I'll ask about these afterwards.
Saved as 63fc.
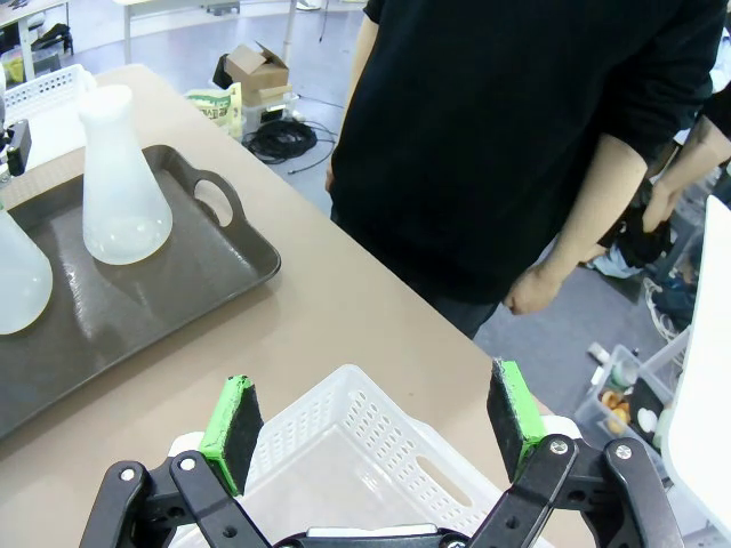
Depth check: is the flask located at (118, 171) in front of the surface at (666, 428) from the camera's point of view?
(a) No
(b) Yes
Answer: b
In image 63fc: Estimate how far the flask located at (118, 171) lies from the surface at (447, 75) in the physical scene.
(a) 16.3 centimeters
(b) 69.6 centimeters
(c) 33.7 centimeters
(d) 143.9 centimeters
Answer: c
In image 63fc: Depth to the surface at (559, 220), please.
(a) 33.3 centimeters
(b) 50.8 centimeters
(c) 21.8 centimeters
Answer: b
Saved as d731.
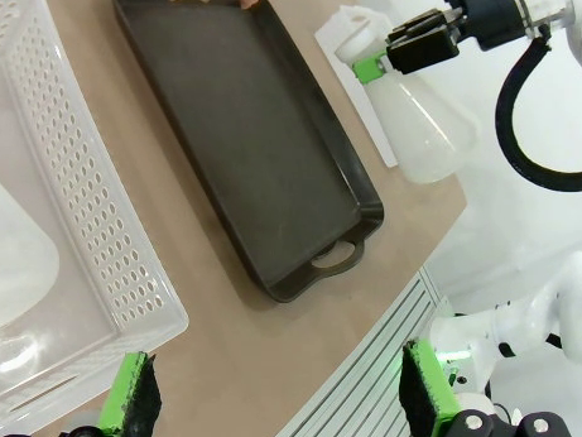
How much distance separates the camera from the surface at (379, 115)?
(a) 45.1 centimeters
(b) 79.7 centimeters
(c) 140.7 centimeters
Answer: a
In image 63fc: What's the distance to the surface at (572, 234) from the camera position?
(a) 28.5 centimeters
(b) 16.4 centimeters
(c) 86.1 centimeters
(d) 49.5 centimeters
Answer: d
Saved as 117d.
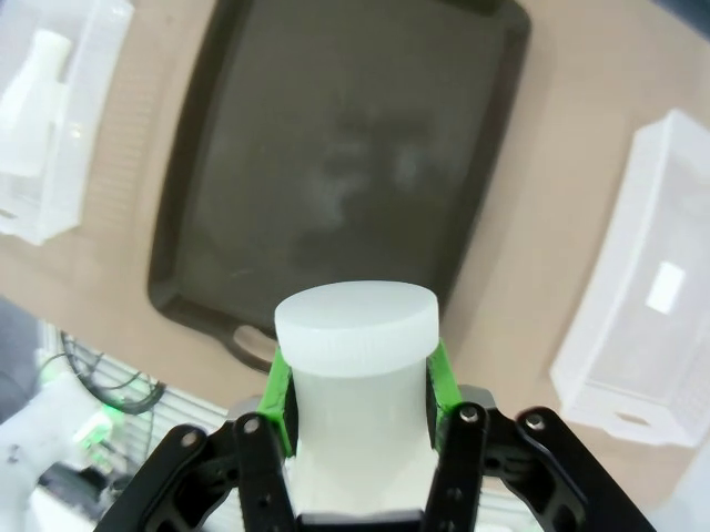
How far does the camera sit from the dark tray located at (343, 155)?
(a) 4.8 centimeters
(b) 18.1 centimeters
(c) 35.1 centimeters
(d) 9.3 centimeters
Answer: c
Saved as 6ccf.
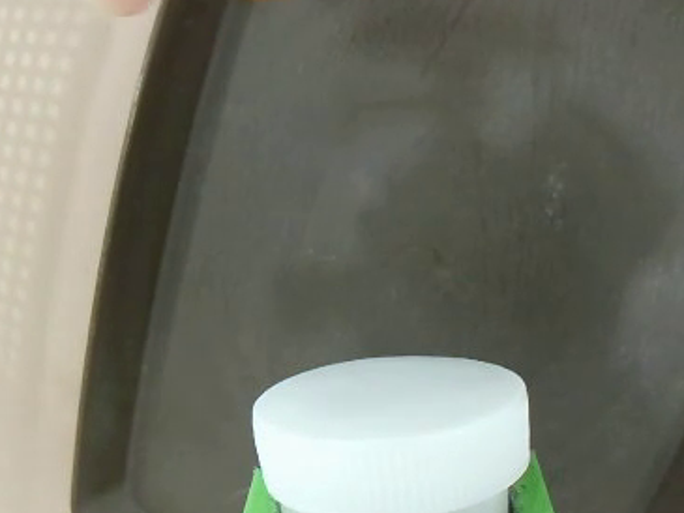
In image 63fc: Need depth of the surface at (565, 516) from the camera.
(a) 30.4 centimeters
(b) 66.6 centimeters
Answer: a
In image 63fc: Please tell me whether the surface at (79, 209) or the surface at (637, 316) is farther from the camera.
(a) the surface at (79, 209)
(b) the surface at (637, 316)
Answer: b
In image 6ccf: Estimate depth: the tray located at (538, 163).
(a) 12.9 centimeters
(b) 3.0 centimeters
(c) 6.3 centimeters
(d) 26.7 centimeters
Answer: d
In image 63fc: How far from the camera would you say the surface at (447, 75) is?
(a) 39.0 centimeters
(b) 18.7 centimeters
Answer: a
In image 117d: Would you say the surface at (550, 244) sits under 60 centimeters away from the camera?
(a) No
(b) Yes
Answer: b
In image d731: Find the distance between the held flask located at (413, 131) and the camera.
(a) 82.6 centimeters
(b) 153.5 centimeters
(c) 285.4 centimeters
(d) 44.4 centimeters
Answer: d
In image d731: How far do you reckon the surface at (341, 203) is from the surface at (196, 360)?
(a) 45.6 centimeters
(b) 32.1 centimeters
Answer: b
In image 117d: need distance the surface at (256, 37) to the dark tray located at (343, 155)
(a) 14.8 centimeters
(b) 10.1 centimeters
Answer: a
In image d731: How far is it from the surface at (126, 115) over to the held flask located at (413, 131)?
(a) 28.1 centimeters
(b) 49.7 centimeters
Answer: a
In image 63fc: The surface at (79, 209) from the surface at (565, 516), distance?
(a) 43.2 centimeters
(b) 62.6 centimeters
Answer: b
